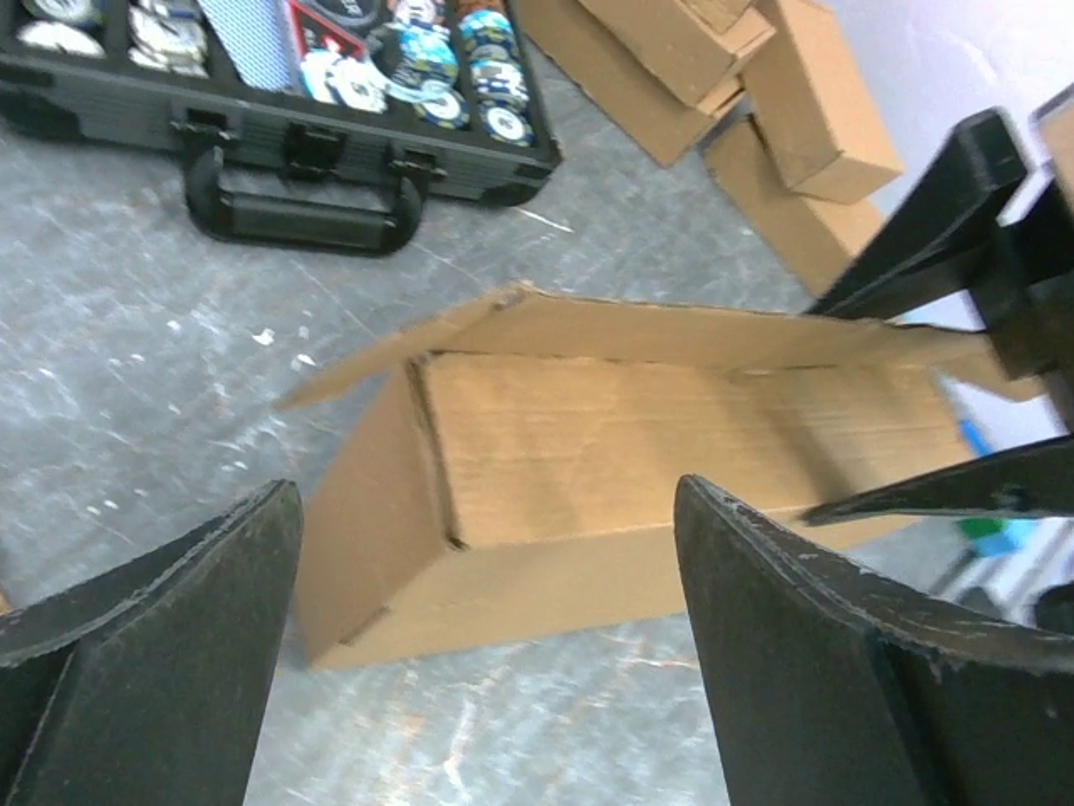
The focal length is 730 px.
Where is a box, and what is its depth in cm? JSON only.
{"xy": [559, 398], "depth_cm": 22.4}
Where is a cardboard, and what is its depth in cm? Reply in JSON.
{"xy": [816, 113], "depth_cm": 58.5}
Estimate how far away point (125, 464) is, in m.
0.340
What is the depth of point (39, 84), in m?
0.350
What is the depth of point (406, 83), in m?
0.444
